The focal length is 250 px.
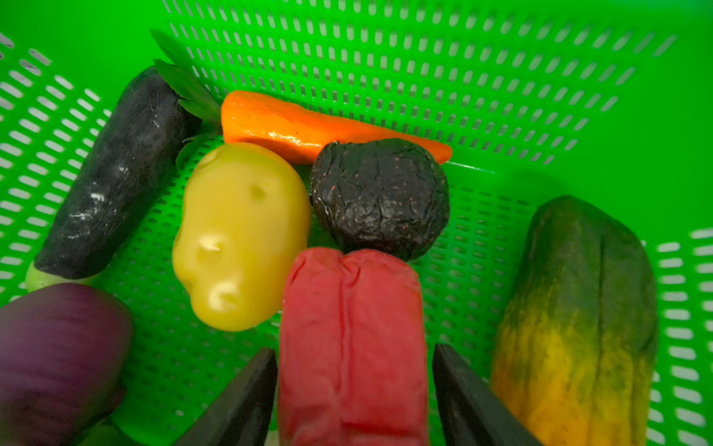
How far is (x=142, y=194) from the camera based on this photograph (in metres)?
0.16

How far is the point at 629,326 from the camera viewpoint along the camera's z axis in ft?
0.31

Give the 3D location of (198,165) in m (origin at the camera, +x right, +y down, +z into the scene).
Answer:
(-0.078, -0.024, 0.127)

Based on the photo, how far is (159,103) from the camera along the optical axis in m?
0.15

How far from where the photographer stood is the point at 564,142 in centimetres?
13.7

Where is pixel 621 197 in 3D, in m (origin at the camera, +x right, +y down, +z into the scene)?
(0.141, -0.009, 0.130)

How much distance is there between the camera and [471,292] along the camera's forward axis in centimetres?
14.3

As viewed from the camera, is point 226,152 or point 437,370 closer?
point 437,370

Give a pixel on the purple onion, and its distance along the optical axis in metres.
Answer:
(57, 355), 0.097 metres

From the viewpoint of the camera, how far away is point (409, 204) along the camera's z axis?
108 mm

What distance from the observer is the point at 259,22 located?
13.5cm

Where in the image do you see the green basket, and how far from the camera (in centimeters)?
(463, 57), 12.0 centimeters

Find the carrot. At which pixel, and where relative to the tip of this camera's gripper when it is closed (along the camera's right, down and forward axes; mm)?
[289,128], offset (-35, -98, 51)

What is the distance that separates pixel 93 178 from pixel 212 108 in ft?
0.25

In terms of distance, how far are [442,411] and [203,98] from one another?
0.20 metres

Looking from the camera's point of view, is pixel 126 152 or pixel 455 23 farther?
pixel 126 152

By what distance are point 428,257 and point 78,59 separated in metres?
0.23

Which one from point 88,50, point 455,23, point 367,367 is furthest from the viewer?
point 88,50

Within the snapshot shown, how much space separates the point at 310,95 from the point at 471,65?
94mm

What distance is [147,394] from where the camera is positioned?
0.447ft
